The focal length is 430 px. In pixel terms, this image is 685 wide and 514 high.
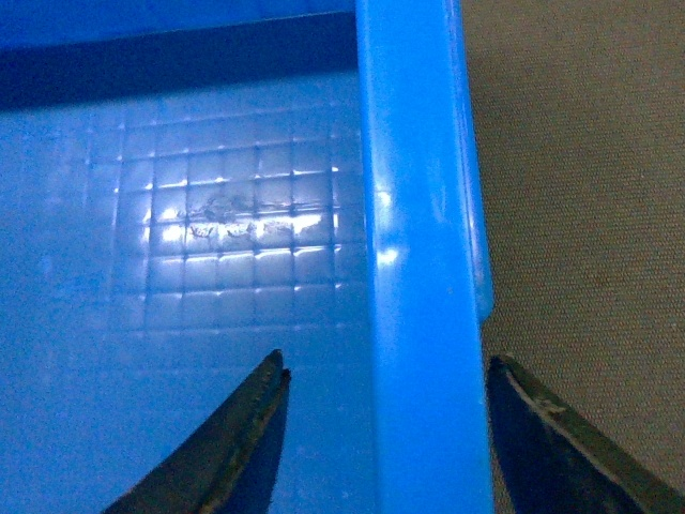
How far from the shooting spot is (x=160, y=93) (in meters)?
0.254

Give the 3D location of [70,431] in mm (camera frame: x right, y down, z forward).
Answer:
(-147, 86, 221)

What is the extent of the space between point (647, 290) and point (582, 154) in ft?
0.257

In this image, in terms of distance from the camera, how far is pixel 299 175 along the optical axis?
233mm

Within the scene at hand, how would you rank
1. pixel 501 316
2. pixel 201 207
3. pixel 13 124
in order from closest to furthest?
pixel 501 316 → pixel 201 207 → pixel 13 124

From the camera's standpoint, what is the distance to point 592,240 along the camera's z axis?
0.219 meters

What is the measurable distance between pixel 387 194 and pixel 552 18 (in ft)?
0.847

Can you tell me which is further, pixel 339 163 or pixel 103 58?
pixel 103 58

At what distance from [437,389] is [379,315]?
0.051ft

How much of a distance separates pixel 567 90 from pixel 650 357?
0.150m

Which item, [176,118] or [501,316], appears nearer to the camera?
[501,316]

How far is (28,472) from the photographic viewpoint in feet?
0.722

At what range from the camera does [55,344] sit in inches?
9.08

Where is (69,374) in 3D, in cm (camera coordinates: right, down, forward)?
(-15.1, 5.8, 22.6)

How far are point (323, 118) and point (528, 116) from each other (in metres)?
0.115

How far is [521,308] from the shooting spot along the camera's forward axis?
8.42 inches

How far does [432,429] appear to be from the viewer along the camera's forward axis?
2.74 inches

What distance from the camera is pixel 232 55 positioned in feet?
0.827

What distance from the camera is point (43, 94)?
26.4 cm

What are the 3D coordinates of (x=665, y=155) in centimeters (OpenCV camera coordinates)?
(16.7, -5.8, 22.6)

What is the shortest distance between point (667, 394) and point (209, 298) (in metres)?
0.227

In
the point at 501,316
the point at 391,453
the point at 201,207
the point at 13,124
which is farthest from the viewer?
the point at 13,124
